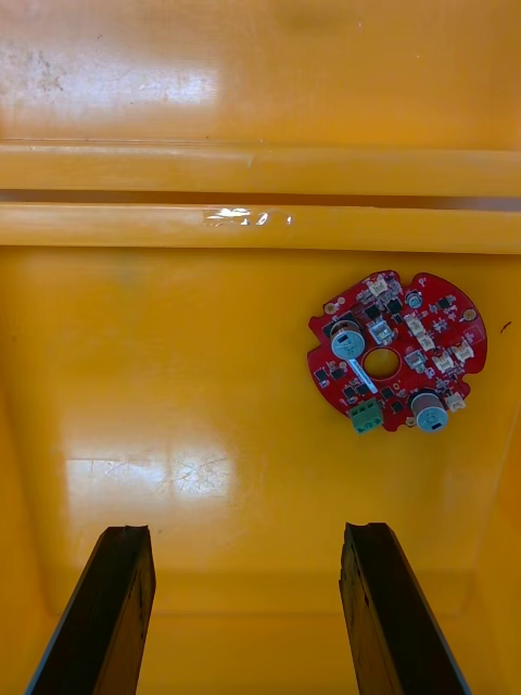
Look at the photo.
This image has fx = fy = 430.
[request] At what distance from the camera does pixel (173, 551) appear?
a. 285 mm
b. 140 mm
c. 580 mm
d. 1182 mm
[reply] a. 285 mm
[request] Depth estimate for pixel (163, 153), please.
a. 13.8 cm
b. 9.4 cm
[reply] a. 13.8 cm
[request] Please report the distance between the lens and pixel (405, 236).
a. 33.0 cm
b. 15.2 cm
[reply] b. 15.2 cm
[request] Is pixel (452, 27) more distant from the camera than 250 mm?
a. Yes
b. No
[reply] b. No
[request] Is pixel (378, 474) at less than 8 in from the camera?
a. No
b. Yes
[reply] a. No
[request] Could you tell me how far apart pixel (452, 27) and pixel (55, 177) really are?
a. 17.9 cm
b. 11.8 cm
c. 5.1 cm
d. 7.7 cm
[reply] a. 17.9 cm
